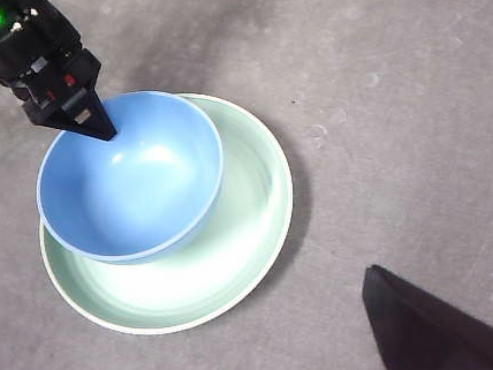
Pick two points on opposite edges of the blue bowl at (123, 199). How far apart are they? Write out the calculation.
Real size ~ 13.7 cm
Edge pixels: (54, 236), (213, 124)
Size in pixels = sqrt((213 - 54)**2 + (236 - 124)**2) = 194 px
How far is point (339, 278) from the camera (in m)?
0.355
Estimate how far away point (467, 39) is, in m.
0.422
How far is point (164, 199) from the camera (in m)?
0.411
